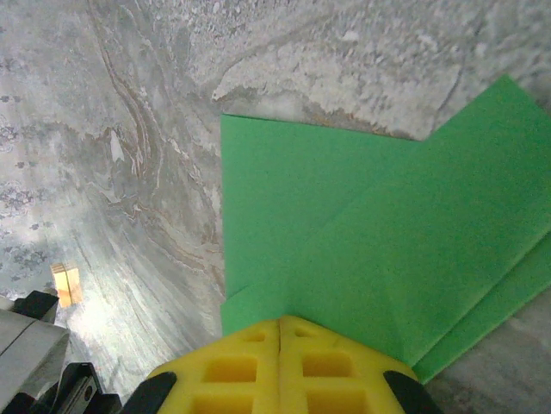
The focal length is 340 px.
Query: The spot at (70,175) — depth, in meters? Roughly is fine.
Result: Estimated at 0.31 m.
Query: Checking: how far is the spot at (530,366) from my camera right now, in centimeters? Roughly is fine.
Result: About 5 cm from the camera.
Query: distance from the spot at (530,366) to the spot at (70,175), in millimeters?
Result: It comes to 350 mm.
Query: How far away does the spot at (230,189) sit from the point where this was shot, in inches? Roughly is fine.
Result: 4 in or so.
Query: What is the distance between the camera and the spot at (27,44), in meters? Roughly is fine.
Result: Approximately 0.35 m.
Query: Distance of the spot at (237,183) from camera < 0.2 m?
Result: yes
